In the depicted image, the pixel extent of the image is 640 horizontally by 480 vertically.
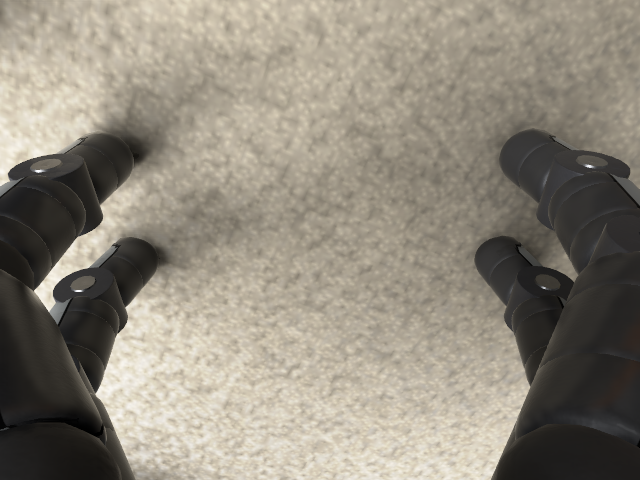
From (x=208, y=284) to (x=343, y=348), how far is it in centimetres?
5.7

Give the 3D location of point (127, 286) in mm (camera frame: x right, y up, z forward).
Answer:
(-59, -14, 129)

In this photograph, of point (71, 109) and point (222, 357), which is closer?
point (71, 109)

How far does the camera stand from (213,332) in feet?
0.53

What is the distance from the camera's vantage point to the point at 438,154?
130 mm

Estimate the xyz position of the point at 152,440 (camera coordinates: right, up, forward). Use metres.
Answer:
(-0.074, -0.089, 0.187)

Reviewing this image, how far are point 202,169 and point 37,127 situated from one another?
0.05m

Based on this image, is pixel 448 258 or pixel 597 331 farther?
pixel 448 258

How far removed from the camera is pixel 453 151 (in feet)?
0.43

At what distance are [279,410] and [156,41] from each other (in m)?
0.14

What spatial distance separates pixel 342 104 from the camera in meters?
0.12

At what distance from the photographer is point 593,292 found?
0.07m

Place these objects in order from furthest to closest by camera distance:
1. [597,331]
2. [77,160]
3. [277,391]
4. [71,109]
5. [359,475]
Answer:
[359,475]
[277,391]
[71,109]
[77,160]
[597,331]

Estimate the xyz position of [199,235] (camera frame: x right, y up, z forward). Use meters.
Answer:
(-0.041, 0.002, 0.143)

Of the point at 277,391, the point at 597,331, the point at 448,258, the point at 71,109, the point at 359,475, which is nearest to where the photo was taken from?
the point at 597,331

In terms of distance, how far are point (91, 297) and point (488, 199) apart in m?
0.12

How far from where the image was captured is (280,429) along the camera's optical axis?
0.18 m

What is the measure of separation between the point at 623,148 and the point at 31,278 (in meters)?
0.16

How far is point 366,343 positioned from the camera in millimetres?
163

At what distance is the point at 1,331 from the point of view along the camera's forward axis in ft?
0.18

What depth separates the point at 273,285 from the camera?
0.15m

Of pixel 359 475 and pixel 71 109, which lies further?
pixel 359 475

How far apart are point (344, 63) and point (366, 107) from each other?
0.54 inches
